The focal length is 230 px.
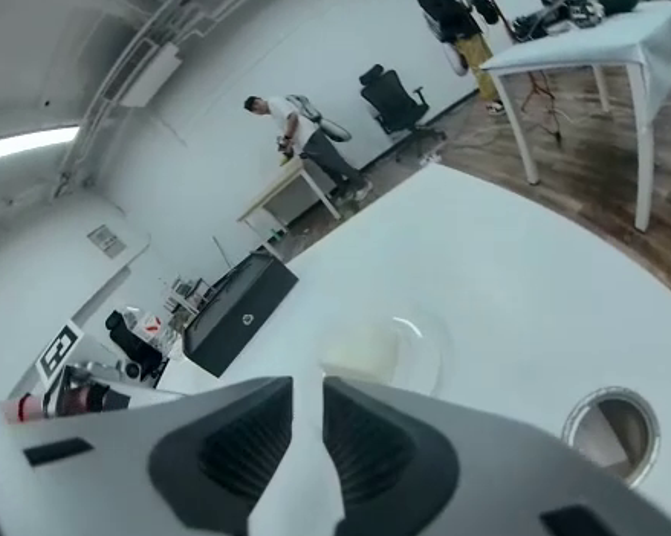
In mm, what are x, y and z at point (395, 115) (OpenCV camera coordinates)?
(758, -1831, 2478)

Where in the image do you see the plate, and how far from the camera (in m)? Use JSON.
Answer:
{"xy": [396, 353], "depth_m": 0.209}

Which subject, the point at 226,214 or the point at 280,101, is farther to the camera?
the point at 226,214

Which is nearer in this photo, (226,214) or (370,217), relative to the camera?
(370,217)

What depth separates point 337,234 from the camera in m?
0.471

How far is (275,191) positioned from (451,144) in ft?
6.257

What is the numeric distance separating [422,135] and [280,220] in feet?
7.477

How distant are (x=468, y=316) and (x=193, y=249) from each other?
159.17 inches

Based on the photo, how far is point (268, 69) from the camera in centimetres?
228.2

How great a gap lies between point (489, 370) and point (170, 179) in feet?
12.788

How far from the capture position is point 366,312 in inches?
10.69

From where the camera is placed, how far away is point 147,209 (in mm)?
2923

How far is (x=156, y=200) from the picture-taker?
2.882 m

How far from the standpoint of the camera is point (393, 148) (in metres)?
2.995

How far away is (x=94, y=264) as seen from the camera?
6.982 feet

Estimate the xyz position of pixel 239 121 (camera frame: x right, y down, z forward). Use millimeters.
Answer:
(-1224, -1949, 2556)

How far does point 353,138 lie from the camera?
2.870m
